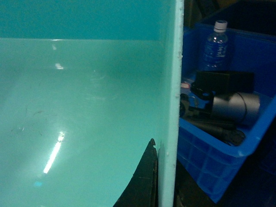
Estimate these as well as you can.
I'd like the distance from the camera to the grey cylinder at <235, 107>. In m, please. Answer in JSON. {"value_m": 0.45}
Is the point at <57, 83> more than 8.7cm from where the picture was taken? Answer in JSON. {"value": true}
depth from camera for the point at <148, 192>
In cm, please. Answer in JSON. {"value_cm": 6}
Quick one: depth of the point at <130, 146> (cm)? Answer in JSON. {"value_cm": 17}
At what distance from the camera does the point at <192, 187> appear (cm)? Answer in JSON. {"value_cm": 7}
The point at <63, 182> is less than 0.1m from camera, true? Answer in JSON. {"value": false}
